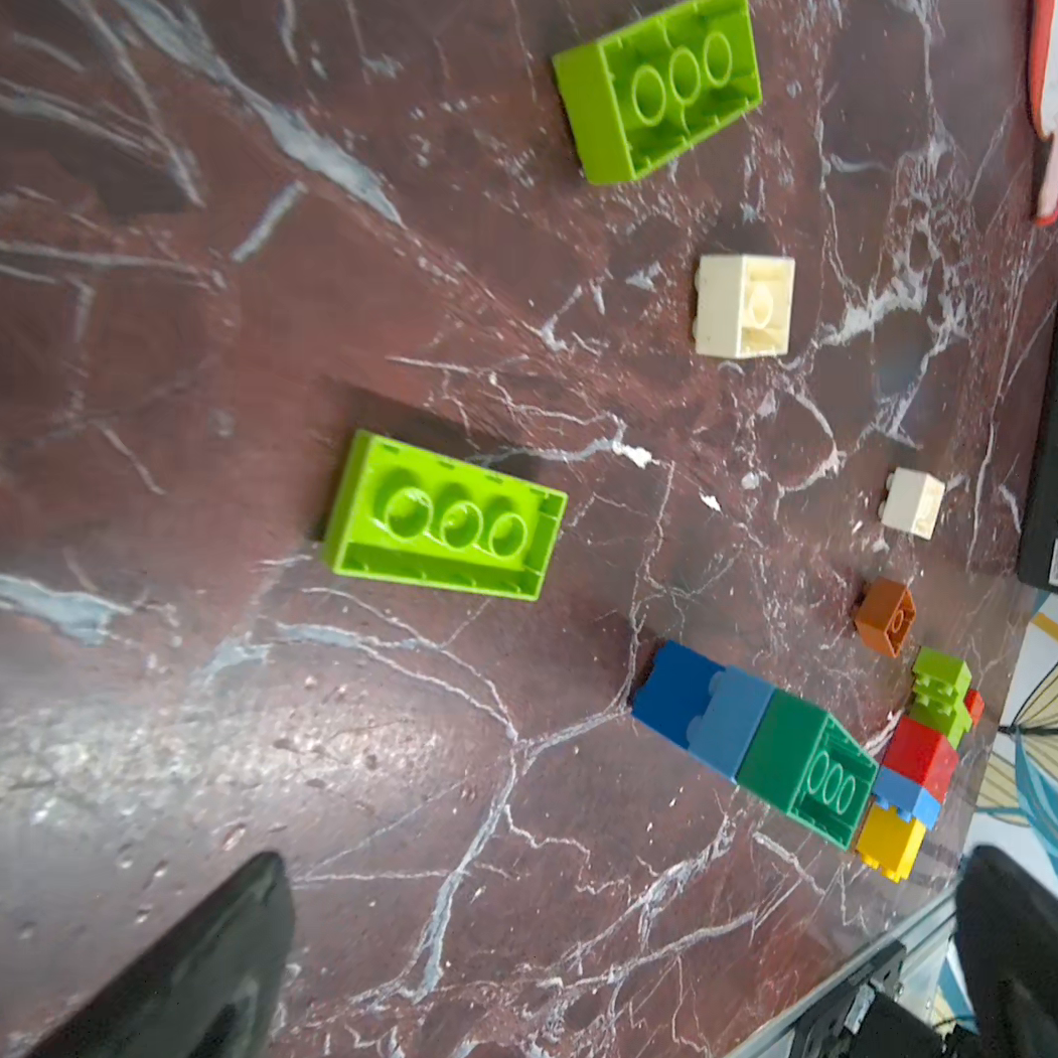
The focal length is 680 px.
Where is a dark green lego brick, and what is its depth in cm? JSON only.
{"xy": [803, 769], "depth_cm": 20.6}
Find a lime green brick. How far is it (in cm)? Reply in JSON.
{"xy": [435, 522], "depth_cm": 17.8}
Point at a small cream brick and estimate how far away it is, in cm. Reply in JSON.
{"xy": [743, 287], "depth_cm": 23.1}
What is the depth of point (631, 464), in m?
0.24
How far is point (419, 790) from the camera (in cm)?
20.5
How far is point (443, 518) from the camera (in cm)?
17.8
